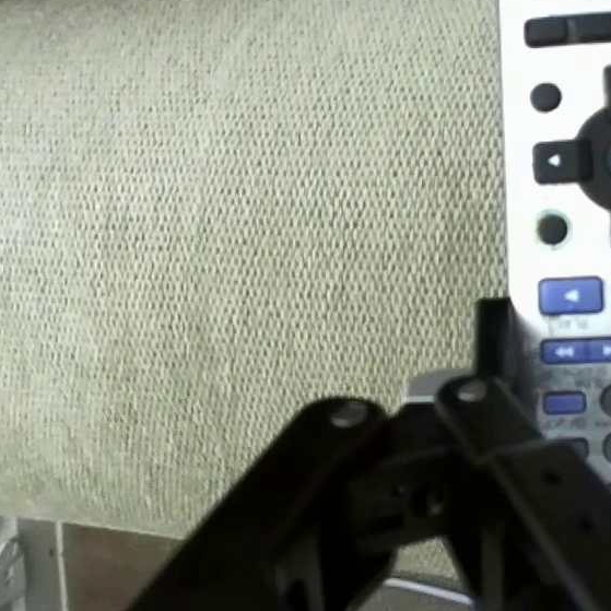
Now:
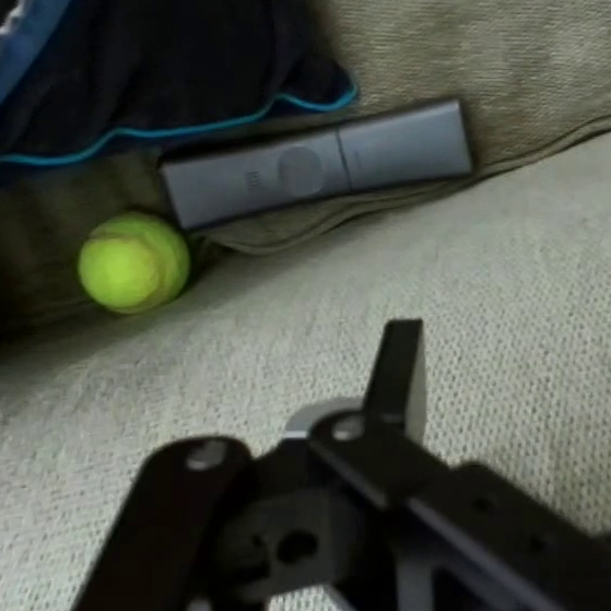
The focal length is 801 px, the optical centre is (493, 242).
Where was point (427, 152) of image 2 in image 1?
out of view
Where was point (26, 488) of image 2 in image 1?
[150, 14]
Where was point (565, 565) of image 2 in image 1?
on the gripper
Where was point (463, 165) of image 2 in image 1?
out of view
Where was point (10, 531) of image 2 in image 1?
[127, 35]
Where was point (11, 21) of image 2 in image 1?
out of view
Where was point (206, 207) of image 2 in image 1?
out of view
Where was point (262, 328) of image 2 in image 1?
out of view
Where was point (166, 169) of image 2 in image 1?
out of view
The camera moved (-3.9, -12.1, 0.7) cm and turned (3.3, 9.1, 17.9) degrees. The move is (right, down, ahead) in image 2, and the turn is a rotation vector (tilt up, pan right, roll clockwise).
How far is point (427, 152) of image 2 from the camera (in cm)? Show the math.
Match in image 1: out of view, so can't triangulate
Depth ≈ 49.8 cm
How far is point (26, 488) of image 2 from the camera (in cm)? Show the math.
Match in image 1: (150, 14)
Lens distortion: small
Corrected for the turn = (150, 14) rotated by (-3.3, -9.1, -17.9) degrees = (-59, 190)
Shift in y = 190 - 488 = -298 px
Pixels from centre = 190 - 242 = -52 px
Depth = (focal length * move down - pixels from centre * move ahead) / shift = (801 * (-12.1) - (-52) * 0.7) / (-298) = (-9692.1 - (-36.4)) / (-298) = -9655.7 / (-298) = 32.4 cm
